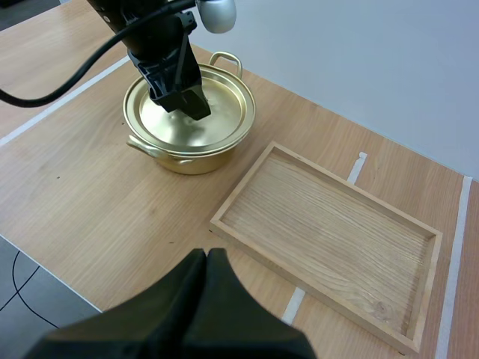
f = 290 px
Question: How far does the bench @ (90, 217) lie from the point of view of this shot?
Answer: 35.7 centimetres

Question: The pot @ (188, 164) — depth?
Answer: 36.9 centimetres

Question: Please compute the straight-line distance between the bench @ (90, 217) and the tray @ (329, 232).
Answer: 30.2 centimetres

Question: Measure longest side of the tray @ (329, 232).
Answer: 25.9 centimetres

